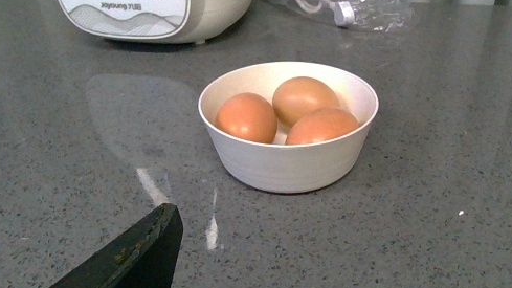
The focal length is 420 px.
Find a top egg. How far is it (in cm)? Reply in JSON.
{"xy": [298, 96], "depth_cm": 29.3}
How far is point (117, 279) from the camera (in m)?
0.07
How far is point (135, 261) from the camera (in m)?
0.08
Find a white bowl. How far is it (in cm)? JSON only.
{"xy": [277, 168], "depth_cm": 24.1}
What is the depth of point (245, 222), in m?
0.24
